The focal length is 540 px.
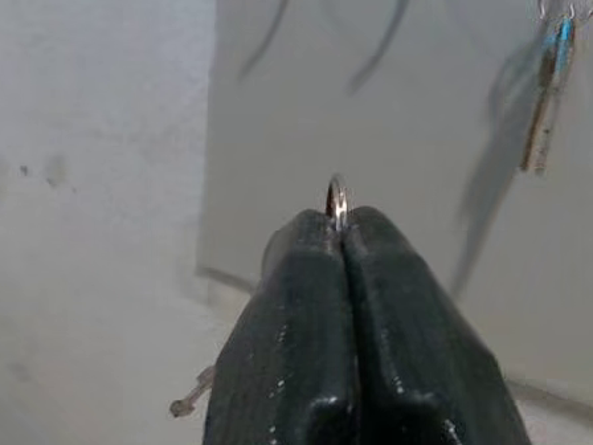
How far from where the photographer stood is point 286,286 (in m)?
0.07

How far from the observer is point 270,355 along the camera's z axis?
0.202 feet

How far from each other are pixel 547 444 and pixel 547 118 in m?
0.14

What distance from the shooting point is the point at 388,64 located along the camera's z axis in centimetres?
23.9

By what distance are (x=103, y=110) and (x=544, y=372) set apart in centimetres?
29.8

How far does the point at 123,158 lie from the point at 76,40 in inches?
3.48

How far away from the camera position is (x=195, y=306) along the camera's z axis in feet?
1.11

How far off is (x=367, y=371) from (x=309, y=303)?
0.01 m

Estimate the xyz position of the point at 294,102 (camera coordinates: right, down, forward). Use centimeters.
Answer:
(-0.1, -6.0, 27.0)

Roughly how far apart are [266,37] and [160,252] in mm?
155

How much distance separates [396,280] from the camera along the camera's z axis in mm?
70

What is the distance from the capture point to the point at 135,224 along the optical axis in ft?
1.17

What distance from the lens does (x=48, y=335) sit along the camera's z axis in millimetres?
441

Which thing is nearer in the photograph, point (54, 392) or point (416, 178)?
point (416, 178)

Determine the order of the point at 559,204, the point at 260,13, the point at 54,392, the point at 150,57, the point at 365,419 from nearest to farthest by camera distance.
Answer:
1. the point at 365,419
2. the point at 559,204
3. the point at 260,13
4. the point at 150,57
5. the point at 54,392

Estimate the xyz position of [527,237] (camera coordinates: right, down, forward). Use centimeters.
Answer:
(9.3, 0.6, 21.9)

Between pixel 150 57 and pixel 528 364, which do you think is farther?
pixel 150 57

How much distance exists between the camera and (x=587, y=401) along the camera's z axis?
8.65 inches

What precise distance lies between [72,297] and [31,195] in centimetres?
8.7

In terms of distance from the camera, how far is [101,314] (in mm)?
396

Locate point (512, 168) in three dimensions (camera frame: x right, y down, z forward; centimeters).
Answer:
(8.7, -2.2, 21.7)

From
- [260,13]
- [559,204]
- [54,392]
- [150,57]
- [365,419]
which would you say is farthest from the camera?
[54,392]

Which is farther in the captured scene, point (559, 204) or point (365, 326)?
point (559, 204)
